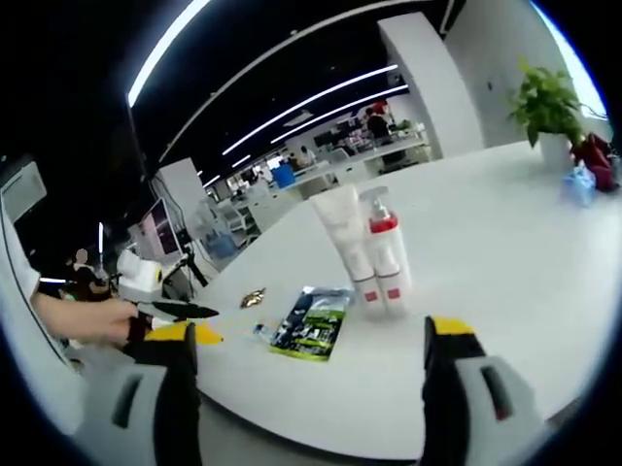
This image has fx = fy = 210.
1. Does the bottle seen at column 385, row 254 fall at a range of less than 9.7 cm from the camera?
No.
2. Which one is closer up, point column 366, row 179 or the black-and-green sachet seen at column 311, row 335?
It's the black-and-green sachet seen at column 311, row 335.
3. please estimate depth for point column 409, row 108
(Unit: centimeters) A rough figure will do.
That's 453 cm.
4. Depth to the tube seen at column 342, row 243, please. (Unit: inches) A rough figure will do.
That's 10 in.
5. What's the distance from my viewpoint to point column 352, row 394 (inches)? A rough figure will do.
About 7 in.
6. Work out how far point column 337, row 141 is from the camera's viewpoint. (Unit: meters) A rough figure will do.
The camera is 4.64 m from point column 337, row 141.
